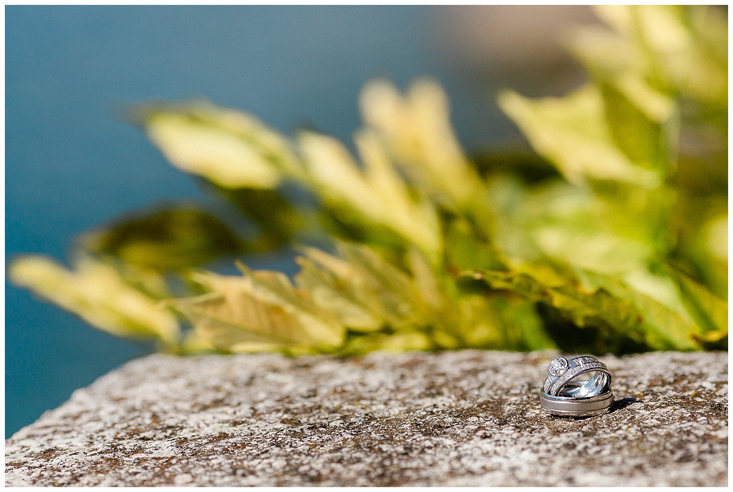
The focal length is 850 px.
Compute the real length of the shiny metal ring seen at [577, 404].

0.8 inches

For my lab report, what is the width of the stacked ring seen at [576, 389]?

0.8 inches

